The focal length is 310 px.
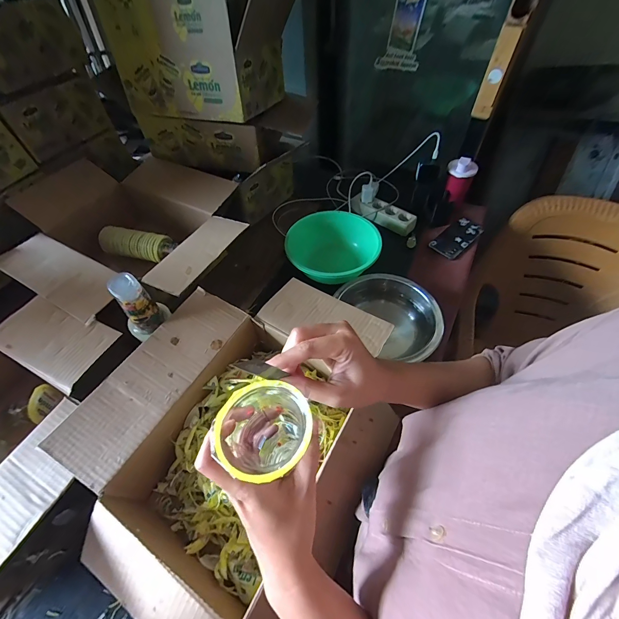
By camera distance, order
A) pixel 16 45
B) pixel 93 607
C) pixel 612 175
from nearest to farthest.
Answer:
pixel 93 607, pixel 16 45, pixel 612 175

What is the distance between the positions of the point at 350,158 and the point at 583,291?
0.958m

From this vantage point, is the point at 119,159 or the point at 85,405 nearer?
the point at 85,405

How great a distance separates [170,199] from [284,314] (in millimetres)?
463

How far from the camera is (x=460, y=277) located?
79.4 cm

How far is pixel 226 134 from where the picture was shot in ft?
2.558

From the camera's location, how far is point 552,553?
0.501ft

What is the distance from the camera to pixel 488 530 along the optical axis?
0.645ft

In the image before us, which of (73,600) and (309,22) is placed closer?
(73,600)

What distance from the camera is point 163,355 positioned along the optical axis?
516 mm

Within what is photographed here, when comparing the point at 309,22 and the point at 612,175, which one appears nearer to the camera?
the point at 309,22

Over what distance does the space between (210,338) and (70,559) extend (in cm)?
39.3

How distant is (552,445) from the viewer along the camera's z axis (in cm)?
19.5

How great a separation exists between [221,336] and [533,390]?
1.476 ft

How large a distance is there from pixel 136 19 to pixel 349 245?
666mm

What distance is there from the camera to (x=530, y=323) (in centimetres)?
112.3

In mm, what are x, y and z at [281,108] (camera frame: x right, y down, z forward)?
(-78, -555, 854)

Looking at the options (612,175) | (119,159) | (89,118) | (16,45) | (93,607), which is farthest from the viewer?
(612,175)

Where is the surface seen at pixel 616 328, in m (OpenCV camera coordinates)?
(0.221, 0.014, 0.222)

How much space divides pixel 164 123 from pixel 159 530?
891 mm

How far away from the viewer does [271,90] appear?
2.607ft

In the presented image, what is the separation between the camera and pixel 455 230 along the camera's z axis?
2.902 feet

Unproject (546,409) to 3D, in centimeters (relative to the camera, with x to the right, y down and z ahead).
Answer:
(16.3, 6.9, 21.2)
